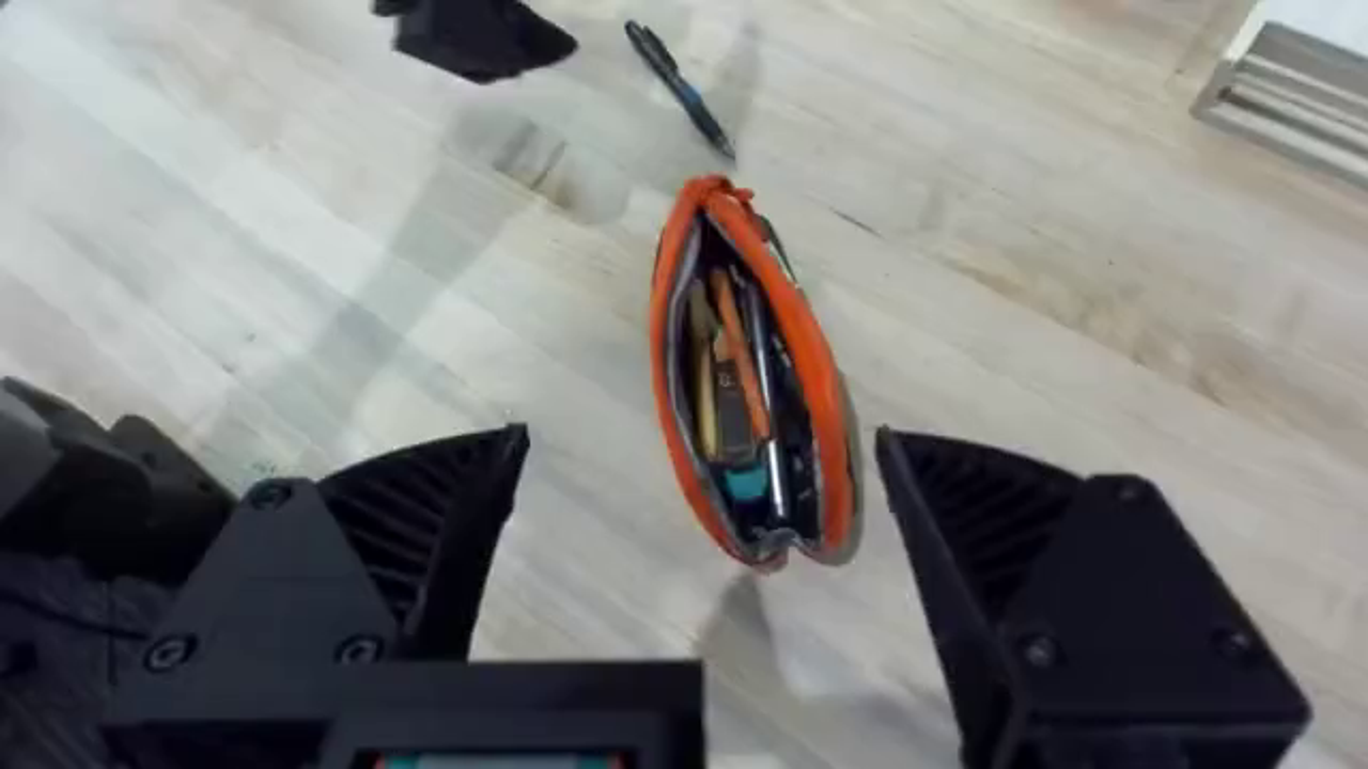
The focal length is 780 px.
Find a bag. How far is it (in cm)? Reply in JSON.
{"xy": [753, 404], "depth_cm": 43.4}
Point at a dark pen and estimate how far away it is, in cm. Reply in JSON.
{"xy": [644, 39], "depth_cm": 57.6}
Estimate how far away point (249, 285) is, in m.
0.577
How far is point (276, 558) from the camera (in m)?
0.126
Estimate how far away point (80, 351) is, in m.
0.586
